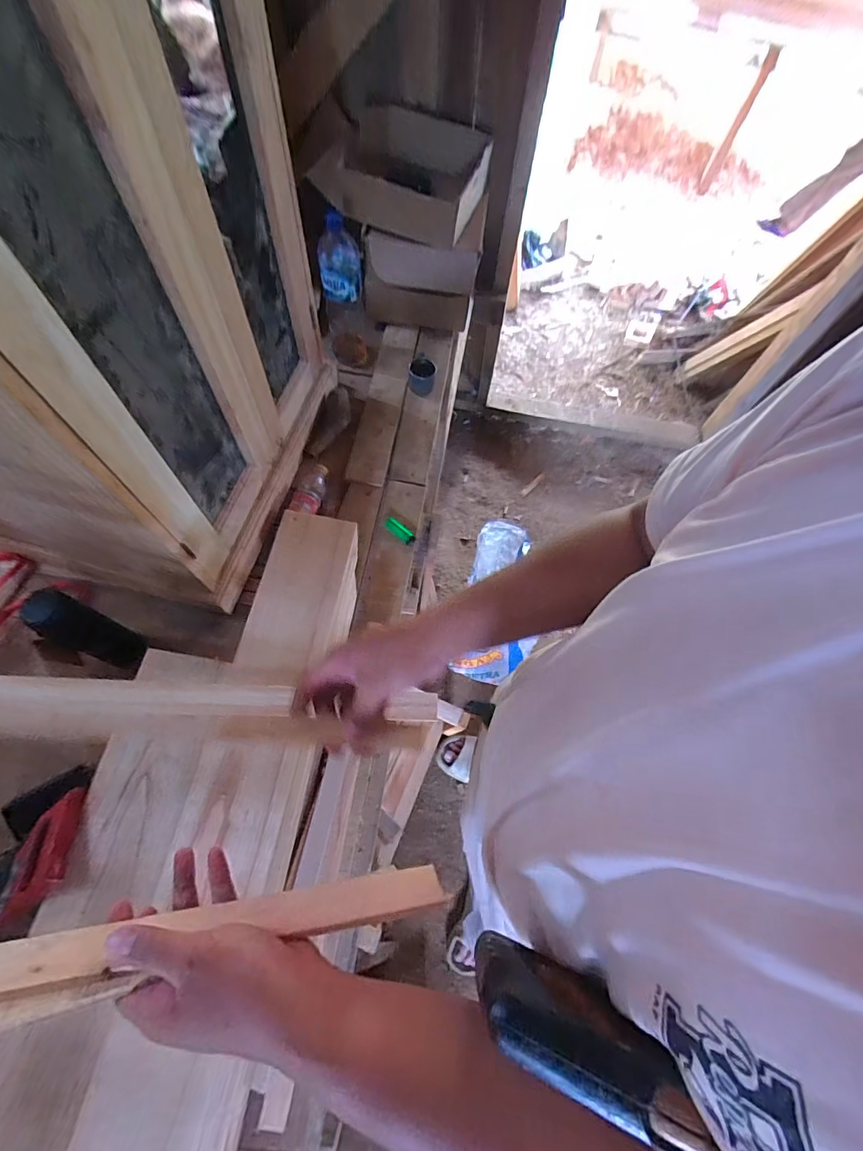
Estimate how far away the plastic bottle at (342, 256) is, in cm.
91.5
